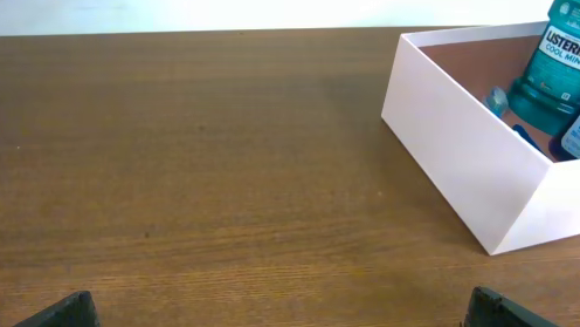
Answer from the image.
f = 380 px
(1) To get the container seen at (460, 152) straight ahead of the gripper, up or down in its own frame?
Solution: down
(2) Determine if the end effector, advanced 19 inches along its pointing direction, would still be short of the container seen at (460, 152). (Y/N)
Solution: N
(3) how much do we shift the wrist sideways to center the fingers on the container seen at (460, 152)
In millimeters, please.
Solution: 139 millimeters right
